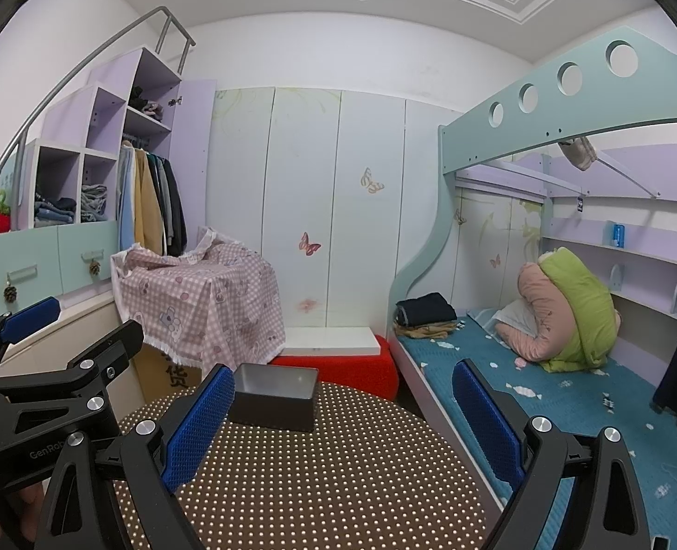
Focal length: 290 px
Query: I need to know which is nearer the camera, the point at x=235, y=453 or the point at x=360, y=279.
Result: The point at x=235, y=453.
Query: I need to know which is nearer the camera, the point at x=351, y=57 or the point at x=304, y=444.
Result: The point at x=304, y=444.
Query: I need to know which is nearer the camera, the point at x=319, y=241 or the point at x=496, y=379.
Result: The point at x=496, y=379.
